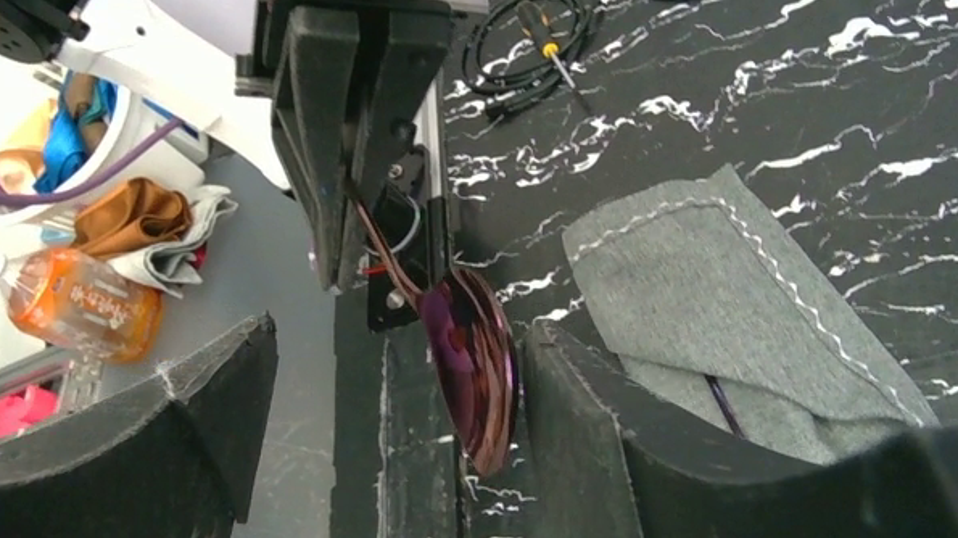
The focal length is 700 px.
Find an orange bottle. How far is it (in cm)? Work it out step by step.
Pixel: (81, 306)
Edge pixels: (48, 342), (83, 254)
Size in the image = sqrt((83 - 48)**2 + (342 - 254)**2) = 95 px
Physical size ~ 10.3 cm
Depth = focal length * physical size / size in the image = 700 * 10.3 / 95 = 75.9 cm
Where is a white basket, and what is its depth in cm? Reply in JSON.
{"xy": [161, 165], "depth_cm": 84.5}
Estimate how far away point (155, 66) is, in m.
0.485
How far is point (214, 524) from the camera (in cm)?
10.3
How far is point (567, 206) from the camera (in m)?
0.588
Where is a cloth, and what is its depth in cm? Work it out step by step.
Pixel: (137, 218)
Edge pixels: (76, 231), (187, 200)
Size in the image = sqrt((187 - 76)**2 + (231 - 200)**2) = 115 px
Physical size ~ 13.9 cm
Depth = focal length * physical size / size in the image = 700 * 13.9 / 115 = 84.6 cm
